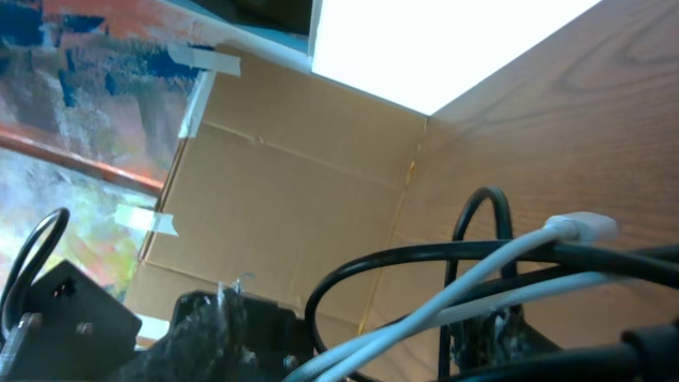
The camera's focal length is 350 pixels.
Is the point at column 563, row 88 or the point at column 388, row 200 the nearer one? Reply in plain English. The point at column 563, row 88 is closer.
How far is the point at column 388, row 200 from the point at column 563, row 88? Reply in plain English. Best guess: 0.555 m.
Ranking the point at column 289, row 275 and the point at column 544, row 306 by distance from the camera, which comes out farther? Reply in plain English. That's the point at column 289, row 275.
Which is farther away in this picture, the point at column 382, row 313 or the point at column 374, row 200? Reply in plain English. That's the point at column 374, row 200.
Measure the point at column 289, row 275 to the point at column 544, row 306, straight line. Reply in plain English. I'd say 0.650 m.
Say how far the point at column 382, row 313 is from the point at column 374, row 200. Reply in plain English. Around 0.295 m, point to point.
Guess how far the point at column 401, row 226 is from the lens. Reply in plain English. Approximately 0.889 m.
